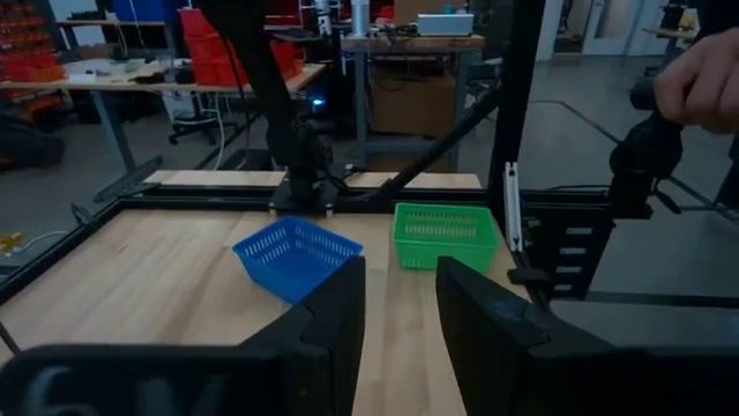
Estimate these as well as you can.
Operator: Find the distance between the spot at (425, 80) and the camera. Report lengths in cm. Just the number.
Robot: 232
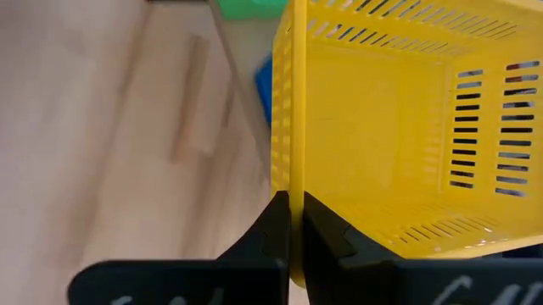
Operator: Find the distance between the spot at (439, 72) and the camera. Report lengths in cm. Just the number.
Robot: 22
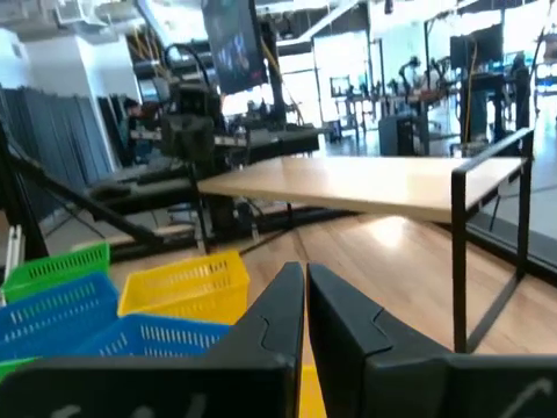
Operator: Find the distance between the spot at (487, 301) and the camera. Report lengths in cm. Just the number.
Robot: 42
